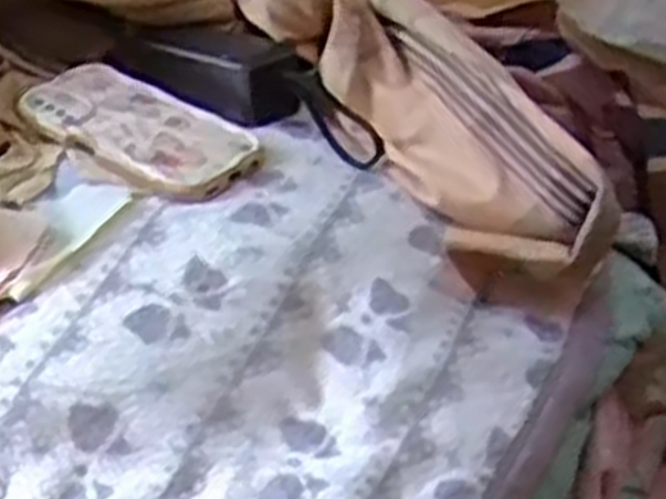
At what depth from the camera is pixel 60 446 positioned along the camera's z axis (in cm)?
61.7

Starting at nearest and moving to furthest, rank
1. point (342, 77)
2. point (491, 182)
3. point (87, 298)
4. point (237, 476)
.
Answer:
point (237, 476)
point (87, 298)
point (491, 182)
point (342, 77)

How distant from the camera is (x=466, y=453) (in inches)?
25.36

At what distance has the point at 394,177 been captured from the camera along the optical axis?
0.803m

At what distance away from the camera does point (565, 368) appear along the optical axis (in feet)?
2.338

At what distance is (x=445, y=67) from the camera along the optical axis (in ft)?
2.675

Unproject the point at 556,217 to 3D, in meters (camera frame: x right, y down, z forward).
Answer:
(0.135, -0.019, 0.734)

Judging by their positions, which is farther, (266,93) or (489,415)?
(266,93)

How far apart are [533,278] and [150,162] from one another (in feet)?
0.839

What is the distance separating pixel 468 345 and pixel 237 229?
6.10 inches

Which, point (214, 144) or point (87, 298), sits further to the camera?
point (214, 144)

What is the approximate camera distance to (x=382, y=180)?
2.640 feet

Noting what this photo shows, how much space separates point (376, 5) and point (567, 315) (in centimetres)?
28.2

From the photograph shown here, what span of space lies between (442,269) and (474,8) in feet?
1.442

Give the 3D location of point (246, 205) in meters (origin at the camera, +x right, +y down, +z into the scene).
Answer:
(-0.054, -0.028, 0.752)

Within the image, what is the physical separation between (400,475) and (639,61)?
2.060ft

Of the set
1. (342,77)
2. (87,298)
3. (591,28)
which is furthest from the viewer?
(591,28)

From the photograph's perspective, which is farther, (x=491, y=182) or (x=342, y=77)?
(x=342, y=77)

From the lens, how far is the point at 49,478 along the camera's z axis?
613 mm

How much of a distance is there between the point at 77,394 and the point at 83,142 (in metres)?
0.226

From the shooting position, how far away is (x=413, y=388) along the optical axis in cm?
67.1

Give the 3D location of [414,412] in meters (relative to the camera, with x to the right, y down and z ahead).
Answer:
(0.045, 0.090, 0.658)

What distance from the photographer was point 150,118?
2.688ft
